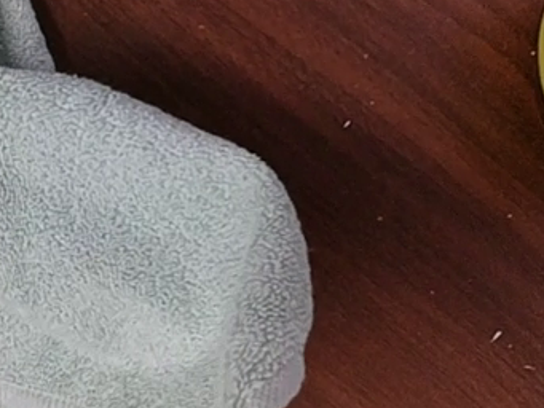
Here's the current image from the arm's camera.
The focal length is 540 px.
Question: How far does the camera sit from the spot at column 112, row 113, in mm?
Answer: 144 mm

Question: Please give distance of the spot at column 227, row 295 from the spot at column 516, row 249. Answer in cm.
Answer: 12.7 cm

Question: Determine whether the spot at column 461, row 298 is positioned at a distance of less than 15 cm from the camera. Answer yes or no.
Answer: no

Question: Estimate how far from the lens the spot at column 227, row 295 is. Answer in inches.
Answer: 5.8 in

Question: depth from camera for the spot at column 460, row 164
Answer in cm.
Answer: 20.5 cm

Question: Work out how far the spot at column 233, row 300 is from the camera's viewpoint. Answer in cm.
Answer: 14.7 cm

